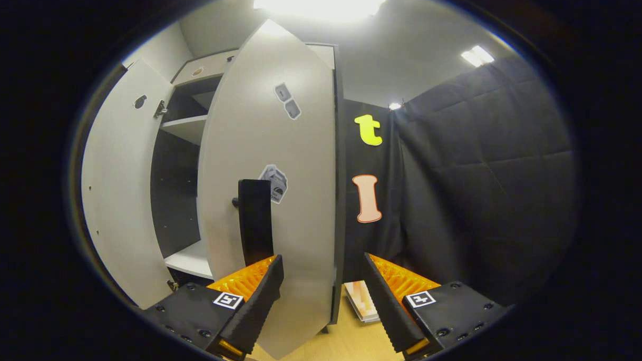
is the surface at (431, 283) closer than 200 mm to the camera Yes
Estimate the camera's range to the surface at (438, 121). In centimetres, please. 75.9 cm
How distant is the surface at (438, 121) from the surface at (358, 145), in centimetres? 55.3 cm
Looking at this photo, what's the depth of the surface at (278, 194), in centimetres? 30.1 cm
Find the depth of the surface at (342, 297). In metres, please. 0.591 m
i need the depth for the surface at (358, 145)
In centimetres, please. 103.3 cm
